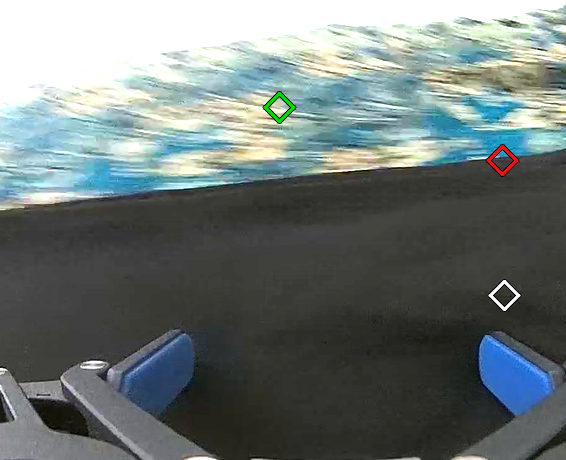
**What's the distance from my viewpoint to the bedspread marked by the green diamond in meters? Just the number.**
0.319

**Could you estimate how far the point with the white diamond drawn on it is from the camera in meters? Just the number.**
0.160

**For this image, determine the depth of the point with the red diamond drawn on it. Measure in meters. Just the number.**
0.228

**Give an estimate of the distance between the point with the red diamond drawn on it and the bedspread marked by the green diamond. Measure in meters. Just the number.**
0.159

